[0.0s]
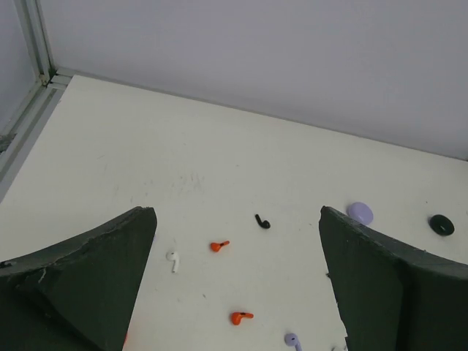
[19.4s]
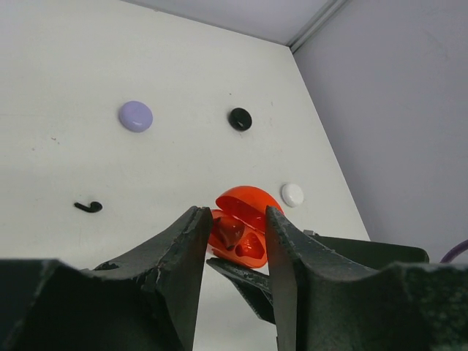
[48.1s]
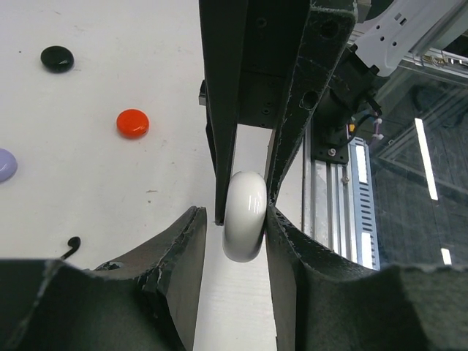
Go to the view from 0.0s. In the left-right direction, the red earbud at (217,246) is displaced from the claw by 2.6 cm to the left.
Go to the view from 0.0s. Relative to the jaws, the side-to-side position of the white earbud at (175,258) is 8.6 cm to the left.
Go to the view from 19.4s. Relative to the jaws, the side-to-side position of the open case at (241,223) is 0.4 cm to the right.
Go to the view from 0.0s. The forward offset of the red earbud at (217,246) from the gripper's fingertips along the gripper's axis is 11.8 cm.
